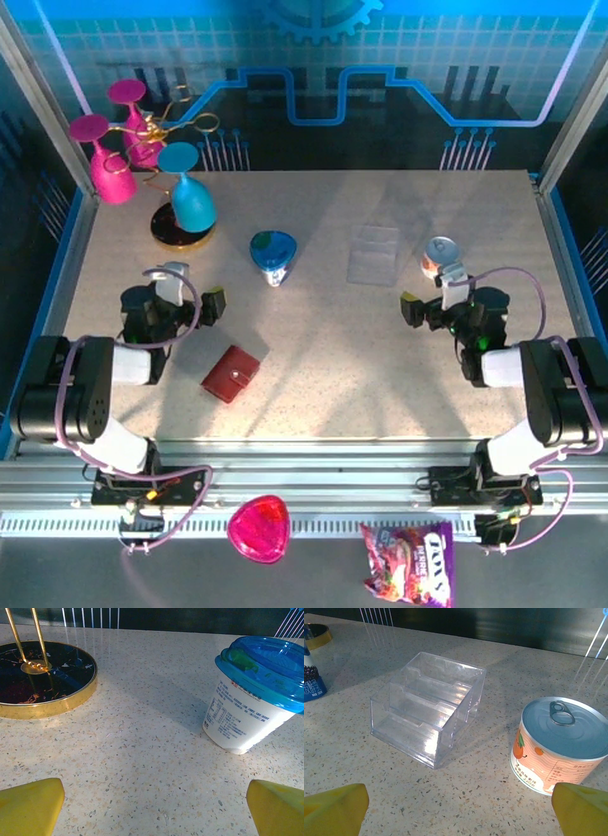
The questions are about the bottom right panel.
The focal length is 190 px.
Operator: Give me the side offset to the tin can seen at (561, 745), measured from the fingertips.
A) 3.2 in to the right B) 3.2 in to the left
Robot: A) 3.2 in to the right
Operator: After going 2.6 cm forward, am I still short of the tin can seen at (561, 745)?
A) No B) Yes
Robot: B) Yes
